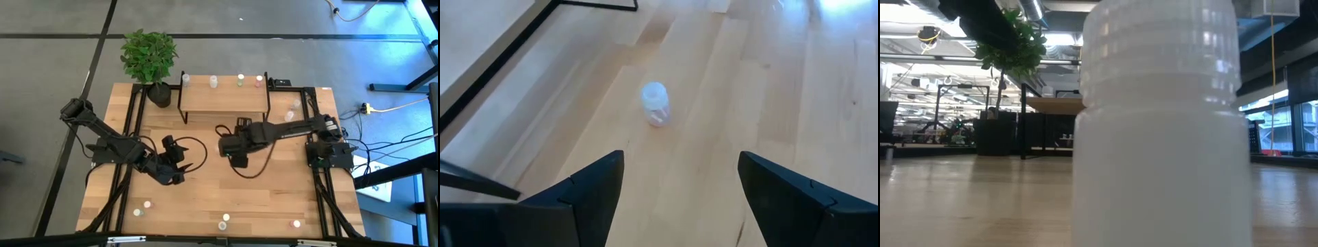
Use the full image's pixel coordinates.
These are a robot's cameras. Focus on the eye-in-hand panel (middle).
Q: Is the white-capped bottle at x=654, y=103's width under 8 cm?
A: Yes
